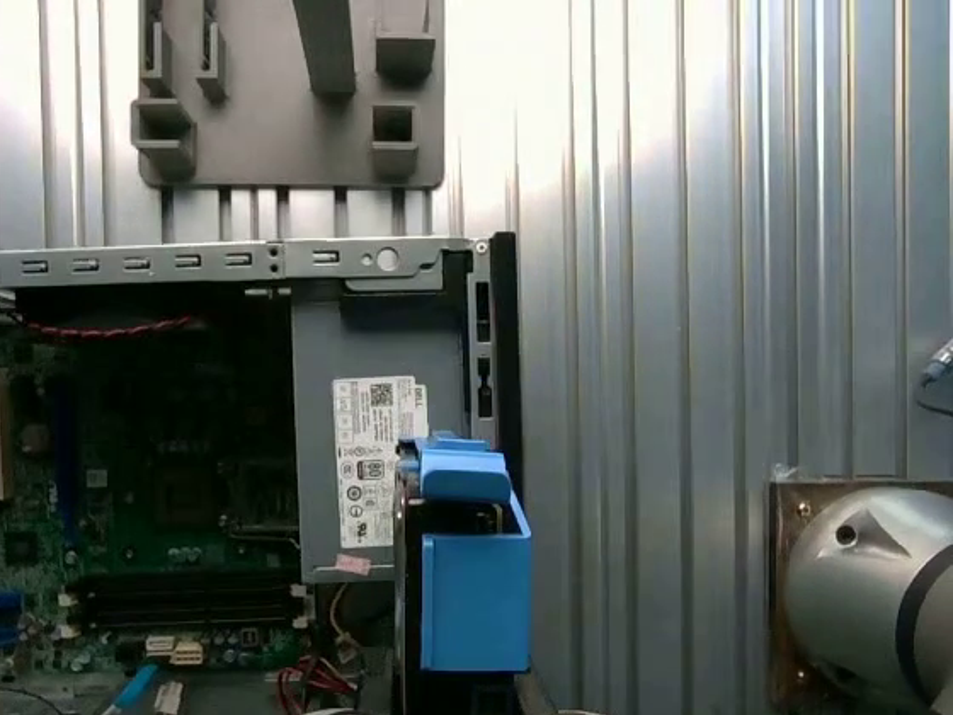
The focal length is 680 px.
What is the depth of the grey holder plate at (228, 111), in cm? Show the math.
Physical size ≈ 20.4 cm
Opposite edges: (140, 93), (443, 93)
Size in the image = 443 − 140 = 303 px
Distance = focal length × physical size / size in the image = 680 × 20.4 / 303 = 45.8 cm
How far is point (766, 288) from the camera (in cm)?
47.4
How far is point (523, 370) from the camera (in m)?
0.470
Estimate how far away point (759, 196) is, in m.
0.473
